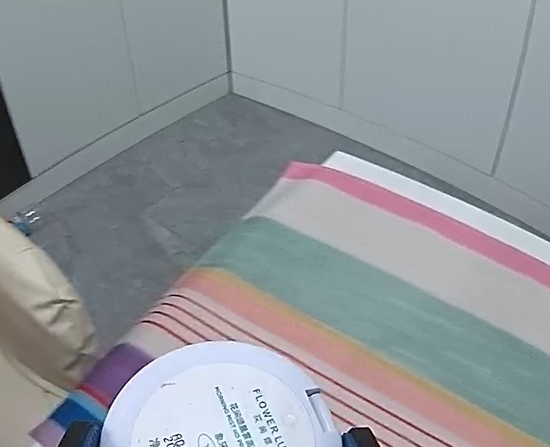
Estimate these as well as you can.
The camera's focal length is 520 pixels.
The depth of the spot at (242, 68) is 163 cm.
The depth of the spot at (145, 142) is 149 cm.
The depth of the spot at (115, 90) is 134 cm.
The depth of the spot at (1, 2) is 96 cm.
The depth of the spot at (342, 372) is 39 cm.
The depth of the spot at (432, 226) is 52 cm.
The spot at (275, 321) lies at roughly 43 cm from the camera.
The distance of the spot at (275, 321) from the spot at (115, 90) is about 111 cm.
